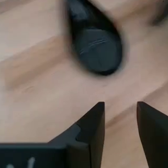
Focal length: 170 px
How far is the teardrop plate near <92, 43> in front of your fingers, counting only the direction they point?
6.4 cm

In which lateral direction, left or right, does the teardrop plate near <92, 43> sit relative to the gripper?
Left

